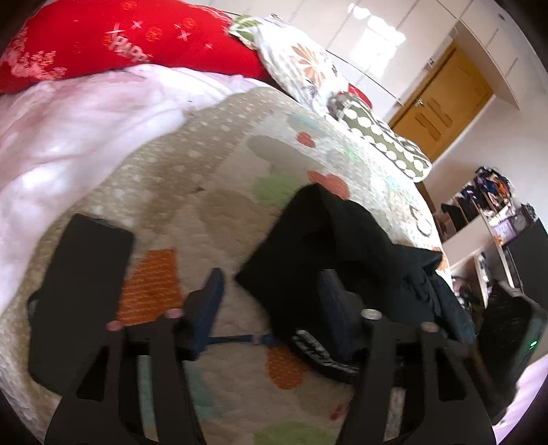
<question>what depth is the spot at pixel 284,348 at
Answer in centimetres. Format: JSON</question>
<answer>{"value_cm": 16.4}</answer>
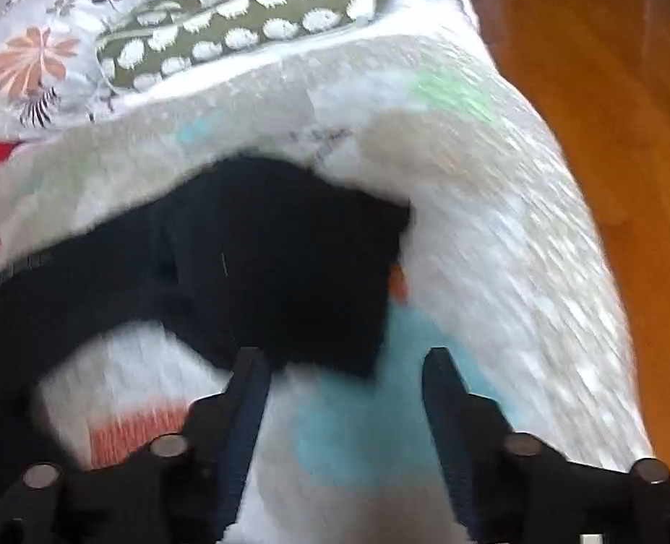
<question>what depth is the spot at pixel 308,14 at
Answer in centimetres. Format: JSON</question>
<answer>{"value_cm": 43.2}</answer>
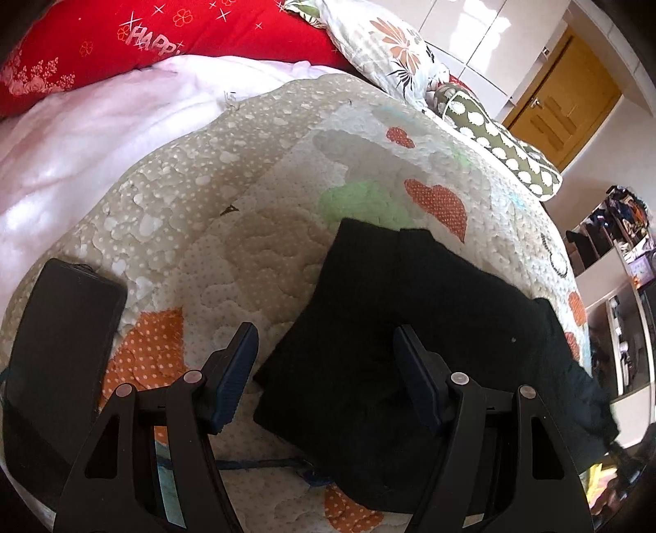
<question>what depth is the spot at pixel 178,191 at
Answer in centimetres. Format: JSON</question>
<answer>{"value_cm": 16.1}</answer>
